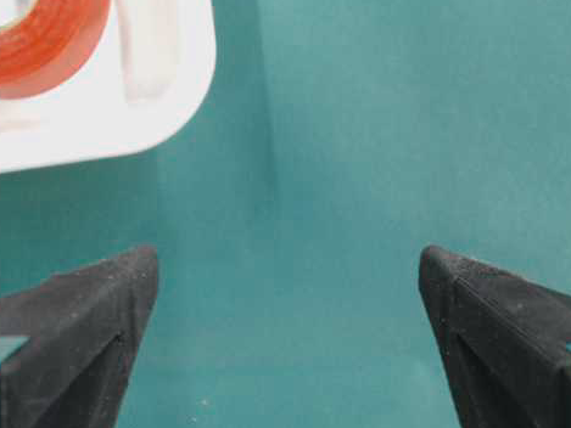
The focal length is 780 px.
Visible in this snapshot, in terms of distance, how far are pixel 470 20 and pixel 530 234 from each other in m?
0.078

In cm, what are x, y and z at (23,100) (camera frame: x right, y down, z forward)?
(-9.7, -4.2, 28.5)

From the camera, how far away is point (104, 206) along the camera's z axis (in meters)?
0.278

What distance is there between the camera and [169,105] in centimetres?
23.9

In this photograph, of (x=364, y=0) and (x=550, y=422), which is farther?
(x=364, y=0)

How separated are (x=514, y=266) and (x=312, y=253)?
6.8 centimetres

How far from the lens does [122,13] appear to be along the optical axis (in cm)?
28.6

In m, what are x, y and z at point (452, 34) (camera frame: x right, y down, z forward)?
(0.058, -0.063, 0.274)

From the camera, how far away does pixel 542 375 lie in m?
0.104

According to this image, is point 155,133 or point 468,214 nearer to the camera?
point 155,133

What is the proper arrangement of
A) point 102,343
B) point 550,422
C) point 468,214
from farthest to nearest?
point 468,214, point 102,343, point 550,422

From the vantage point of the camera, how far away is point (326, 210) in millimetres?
271

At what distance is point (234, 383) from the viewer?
0.266 metres

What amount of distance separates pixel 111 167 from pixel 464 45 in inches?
5.21

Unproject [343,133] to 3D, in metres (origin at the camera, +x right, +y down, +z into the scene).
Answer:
(0.020, -0.028, 0.273)

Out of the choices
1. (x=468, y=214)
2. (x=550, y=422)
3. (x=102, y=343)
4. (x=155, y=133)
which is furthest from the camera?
(x=468, y=214)

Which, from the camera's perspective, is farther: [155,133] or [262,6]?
[262,6]

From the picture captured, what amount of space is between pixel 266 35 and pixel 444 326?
0.163 m

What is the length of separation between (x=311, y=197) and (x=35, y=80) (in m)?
0.105

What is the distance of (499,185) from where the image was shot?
10.48 inches

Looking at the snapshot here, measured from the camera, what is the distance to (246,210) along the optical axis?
0.273 meters

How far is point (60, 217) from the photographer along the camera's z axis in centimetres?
27.9

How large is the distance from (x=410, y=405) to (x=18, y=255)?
0.149 m
